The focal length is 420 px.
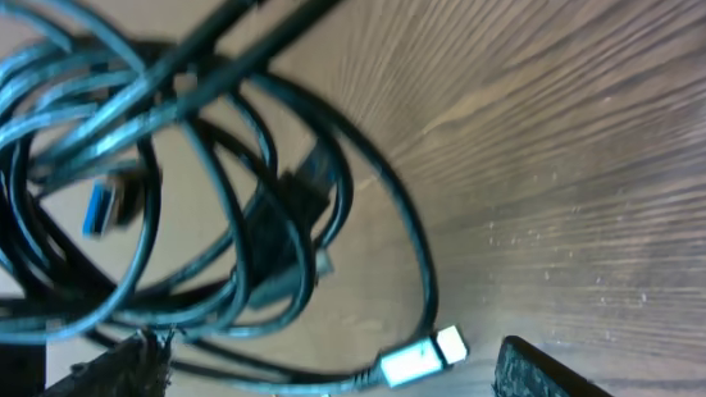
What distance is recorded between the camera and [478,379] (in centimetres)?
33.4

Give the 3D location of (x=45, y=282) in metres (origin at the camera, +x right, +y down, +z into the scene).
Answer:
(-0.101, 0.028, 0.131)

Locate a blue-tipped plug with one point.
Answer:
(104, 208)

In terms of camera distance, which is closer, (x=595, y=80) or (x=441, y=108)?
(x=595, y=80)

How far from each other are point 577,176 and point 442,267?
0.15 metres

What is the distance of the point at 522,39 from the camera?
22.2 cm

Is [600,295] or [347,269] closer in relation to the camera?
[600,295]

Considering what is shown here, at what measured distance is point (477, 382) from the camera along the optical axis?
1.106 ft

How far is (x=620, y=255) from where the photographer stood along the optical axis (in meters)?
0.20

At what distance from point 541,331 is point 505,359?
0.19m

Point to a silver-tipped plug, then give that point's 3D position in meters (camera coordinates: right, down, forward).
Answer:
(424,357), at (0.021, 0.047, 0.122)

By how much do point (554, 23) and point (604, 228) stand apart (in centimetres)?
10.2

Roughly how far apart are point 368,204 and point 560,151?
25.3 cm

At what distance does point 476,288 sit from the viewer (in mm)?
310

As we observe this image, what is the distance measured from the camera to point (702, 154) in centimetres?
16.1

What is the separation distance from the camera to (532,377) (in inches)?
3.15

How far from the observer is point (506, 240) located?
268 millimetres

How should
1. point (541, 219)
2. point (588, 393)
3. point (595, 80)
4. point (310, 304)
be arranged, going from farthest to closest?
point (310, 304)
point (541, 219)
point (595, 80)
point (588, 393)

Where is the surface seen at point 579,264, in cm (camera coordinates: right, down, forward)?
(11.9, 3.5, 22.2)
